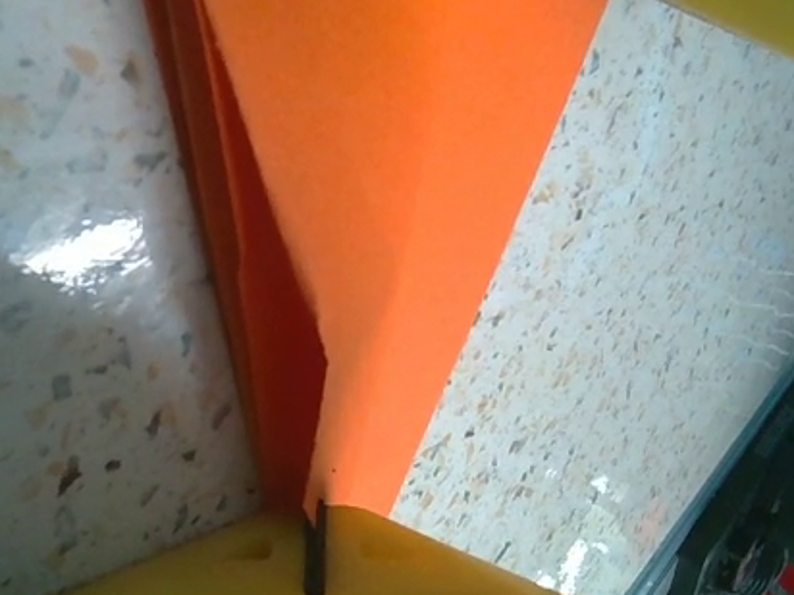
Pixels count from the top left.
gap fingertips the paper at 401,141:
0.051 meters
